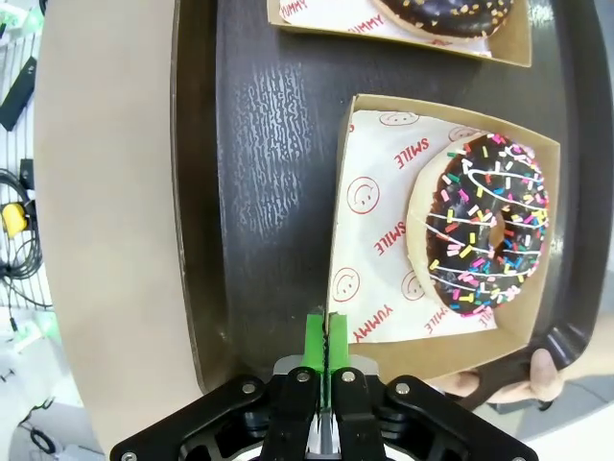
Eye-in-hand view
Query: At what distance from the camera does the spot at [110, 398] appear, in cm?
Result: Close to 45.8 cm.
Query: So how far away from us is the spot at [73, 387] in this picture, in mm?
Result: Maybe 605 mm.
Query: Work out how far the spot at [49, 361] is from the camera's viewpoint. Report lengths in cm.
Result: Estimated at 54.2 cm.
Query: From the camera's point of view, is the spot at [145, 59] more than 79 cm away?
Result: no
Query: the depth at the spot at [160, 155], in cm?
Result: The spot at [160, 155] sits about 39.3 cm away.
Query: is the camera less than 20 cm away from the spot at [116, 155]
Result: no
